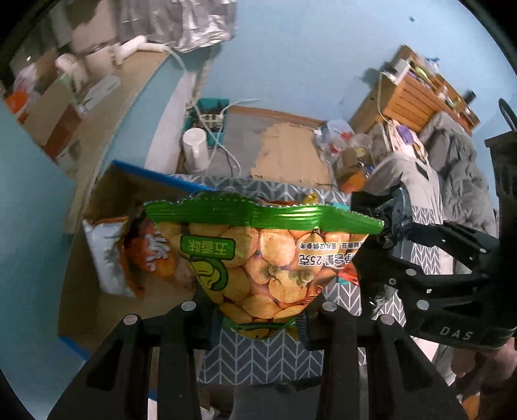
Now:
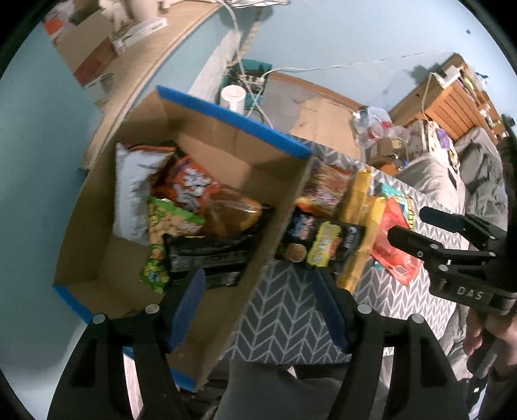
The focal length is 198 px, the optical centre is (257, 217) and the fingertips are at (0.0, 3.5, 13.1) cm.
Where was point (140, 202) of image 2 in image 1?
[115, 265]
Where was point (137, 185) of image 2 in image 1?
[107, 253]
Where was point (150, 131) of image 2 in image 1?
[109, 203]
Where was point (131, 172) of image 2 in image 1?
[99, 244]
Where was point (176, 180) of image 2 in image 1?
[141, 241]
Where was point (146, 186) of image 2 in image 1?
[116, 251]
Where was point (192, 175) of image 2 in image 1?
[153, 237]
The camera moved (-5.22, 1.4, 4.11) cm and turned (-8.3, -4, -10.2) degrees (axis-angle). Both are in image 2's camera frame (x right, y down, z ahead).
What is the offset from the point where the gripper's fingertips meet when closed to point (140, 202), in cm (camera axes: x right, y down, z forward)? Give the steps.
Same point in image 1: (115, 265)
Lens distortion: too large to triangulate
Estimated depth ~ 20.0 cm
Right of the camera ~ -13.5 cm
Down from the camera ~ -1.8 cm
Offset = (right, down, depth) - fingertips = (-13.5, -1.8, 20.0) - (0.0, 3.5, 13.1) = (-13.5, -5.3, 6.9) cm
Between the fingers? no
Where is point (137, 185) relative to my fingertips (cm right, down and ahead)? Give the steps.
Same point in image 1: (107, 253)
Lens distortion: too large to triangulate
Estimated depth ~ 18.7 cm
Right of the camera ~ -13.1 cm
Down from the camera ~ -3.5 cm
Offset = (right, down, depth) - fingertips = (-13.1, -3.5, 18.7) - (0.0, 3.5, 13.1) = (-13.1, -7.0, 5.6) cm
Between the fingers? no
